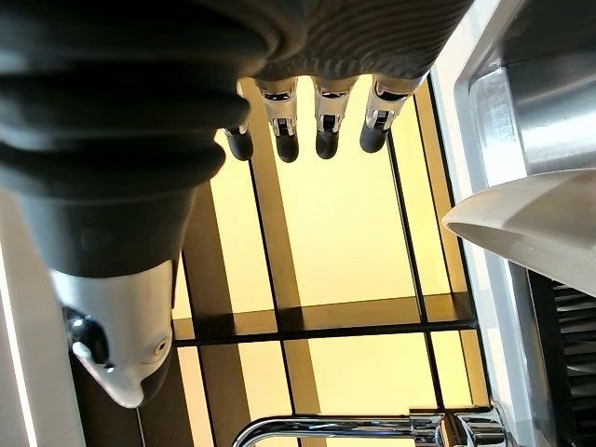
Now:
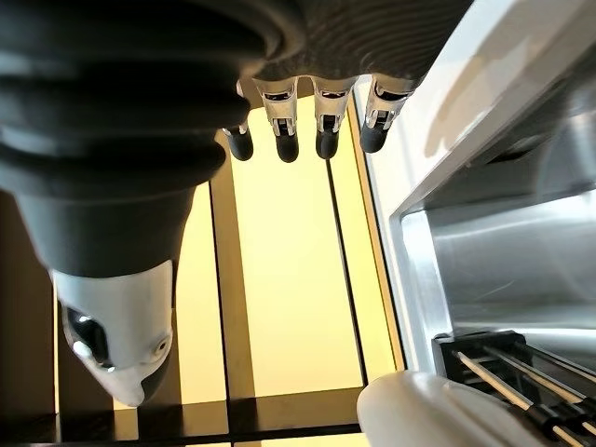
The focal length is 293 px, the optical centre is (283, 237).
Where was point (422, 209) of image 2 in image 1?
[500, 64]
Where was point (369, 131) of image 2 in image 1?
on the gripper
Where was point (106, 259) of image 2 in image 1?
on the gripper
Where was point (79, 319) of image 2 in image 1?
on the gripper
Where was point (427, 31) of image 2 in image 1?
on the gripper
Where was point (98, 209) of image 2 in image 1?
on the gripper
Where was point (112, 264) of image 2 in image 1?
on the gripper
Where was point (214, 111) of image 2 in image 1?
on the gripper
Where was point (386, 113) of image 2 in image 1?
on the gripper
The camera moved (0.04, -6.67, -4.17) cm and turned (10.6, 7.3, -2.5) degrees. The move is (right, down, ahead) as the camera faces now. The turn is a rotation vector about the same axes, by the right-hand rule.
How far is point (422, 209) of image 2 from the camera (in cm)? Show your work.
In image 1: (500, 64)
Lens distortion: small
Corrected for the turn = (500, 64) rotated by (-10.6, -7.3, 2.5) degrees = (438, 148)
Parallax in y = 148 − 209 = -61 px
Pixels from centre = 148 − 237 = -89 px
Depth = (focal length × move down − pixels from centre × move ahead) / parallax = (293 × (-6.67) − (-89) × (-4.17)) / (-61) = (-1954.31 − 371.13) / (-61) = -2325.44 / (-61) = 38.1 cm
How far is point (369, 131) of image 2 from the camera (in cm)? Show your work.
In image 1: it moves with the camera, so can't triangulate
Depth ≈ 14.6 cm
